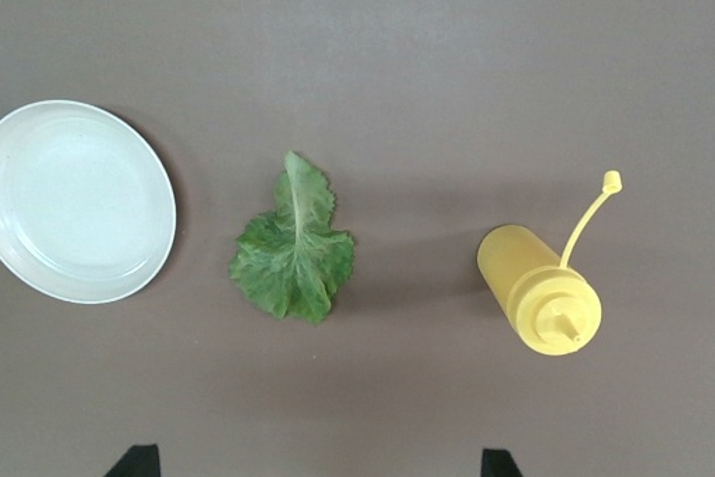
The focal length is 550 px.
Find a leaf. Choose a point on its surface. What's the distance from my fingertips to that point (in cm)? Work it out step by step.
Where the fingertips would meet: pixel (326, 462), depth ≈ 16.4 cm
Leaf: pixel (292, 262), depth ≈ 53.8 cm
Forward = object depth - fingertip depth = 53.8 - 16.4 = 37.4 cm
Right of the fingertips ≈ -5.9 cm
Down from the fingertips ≈ -6.1 cm
Total distance = √(forward² + right² + down²) = √(37.4² + (-5.9)² + (-6.1)²) = 38.4 cm
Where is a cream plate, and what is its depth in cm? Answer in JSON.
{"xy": [72, 194], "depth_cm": 53.7}
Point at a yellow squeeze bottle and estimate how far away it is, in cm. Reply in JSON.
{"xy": [548, 303], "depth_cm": 30.9}
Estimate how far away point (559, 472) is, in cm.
61.2
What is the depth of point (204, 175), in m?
0.534
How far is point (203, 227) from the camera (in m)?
0.548
